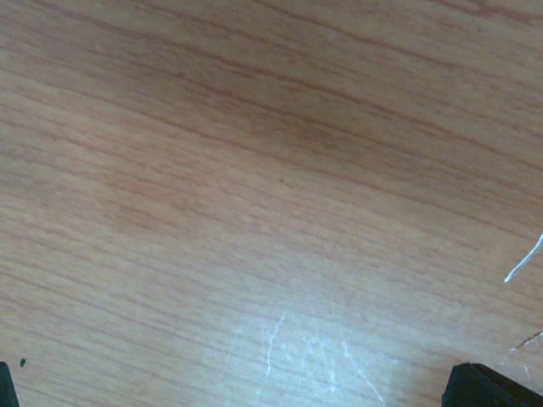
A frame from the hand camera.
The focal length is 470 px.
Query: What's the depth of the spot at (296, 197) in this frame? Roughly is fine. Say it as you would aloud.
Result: five inches
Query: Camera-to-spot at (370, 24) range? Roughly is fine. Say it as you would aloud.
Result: five inches
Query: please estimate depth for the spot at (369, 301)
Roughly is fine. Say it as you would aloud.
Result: five inches
